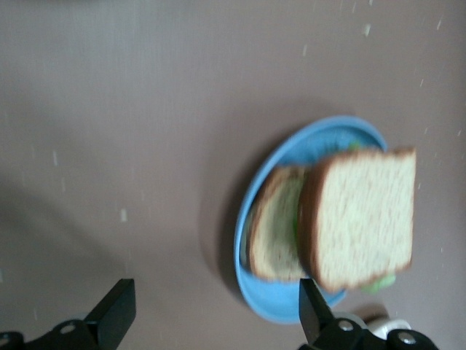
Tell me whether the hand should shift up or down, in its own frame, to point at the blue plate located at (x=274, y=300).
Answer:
Down.
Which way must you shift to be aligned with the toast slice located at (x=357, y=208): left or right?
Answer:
Right.
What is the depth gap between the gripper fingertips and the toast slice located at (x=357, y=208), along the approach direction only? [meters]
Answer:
About 0.064 m.
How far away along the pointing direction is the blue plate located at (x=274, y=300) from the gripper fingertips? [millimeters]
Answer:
About 95 mm.
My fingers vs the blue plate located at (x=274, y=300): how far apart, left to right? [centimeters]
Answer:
4.7 cm right.
